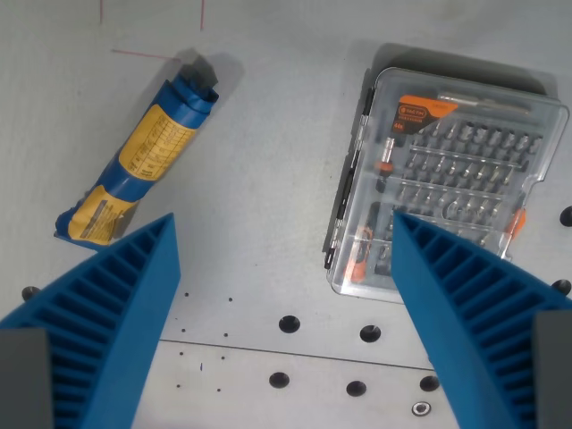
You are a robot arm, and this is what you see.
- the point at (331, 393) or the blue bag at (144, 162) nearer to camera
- the blue bag at (144, 162)
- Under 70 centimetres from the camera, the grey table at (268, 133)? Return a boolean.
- true
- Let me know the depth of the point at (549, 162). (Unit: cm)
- 39.0 centimetres
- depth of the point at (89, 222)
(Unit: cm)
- 38.7 centimetres
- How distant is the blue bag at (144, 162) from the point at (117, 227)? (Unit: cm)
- 8.4 centimetres
